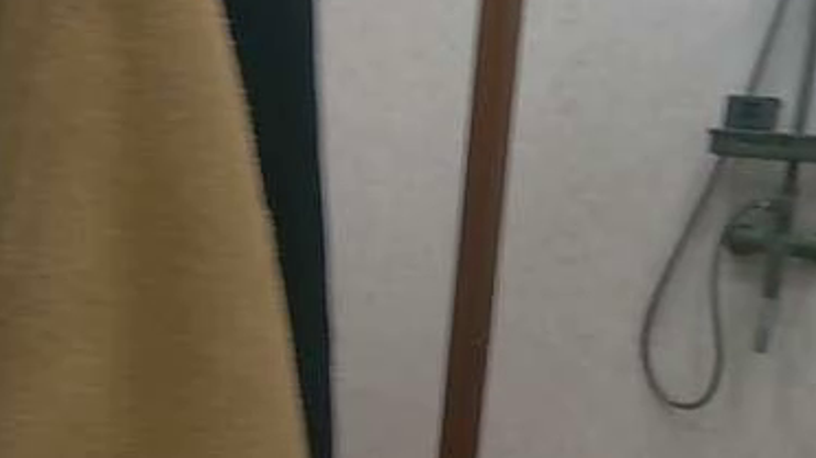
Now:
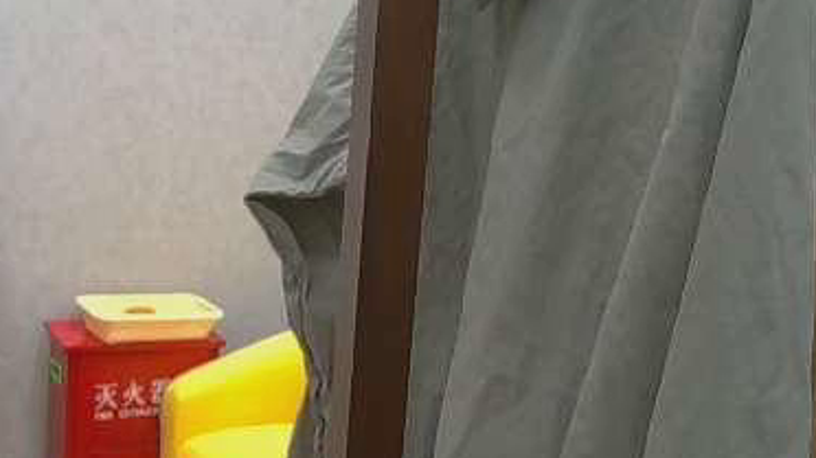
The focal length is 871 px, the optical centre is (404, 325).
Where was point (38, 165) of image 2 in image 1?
out of view
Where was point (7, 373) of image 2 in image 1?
out of view
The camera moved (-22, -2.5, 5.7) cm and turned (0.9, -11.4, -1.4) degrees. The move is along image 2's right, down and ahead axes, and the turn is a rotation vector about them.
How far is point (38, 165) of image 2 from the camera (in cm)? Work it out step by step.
Match in image 1: out of view, so can't triangulate
Depth by eye: about 181.3 cm
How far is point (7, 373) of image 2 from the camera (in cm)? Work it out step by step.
Match in image 1: out of view, so can't triangulate
Depth by eye: about 183.9 cm
